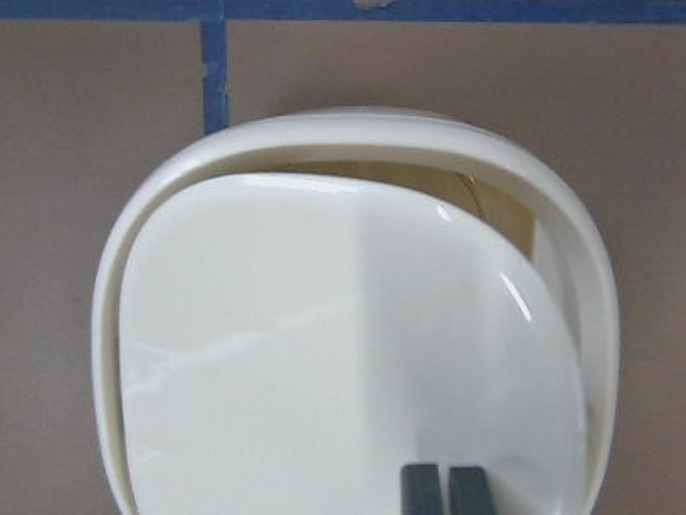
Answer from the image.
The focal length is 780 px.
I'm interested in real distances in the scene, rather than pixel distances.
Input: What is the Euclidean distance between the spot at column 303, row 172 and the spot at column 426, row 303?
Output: About 42 mm.
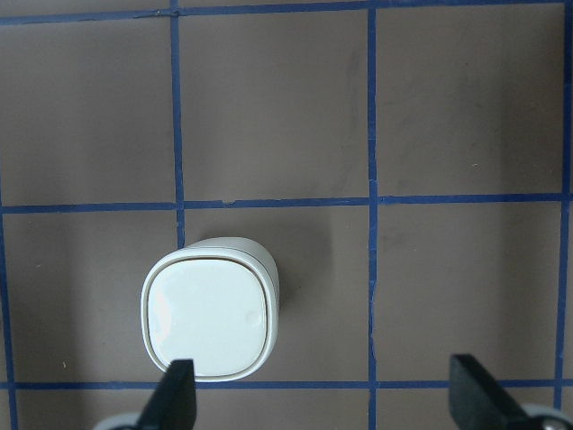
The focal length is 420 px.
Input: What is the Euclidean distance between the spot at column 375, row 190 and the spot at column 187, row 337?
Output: About 276 mm.
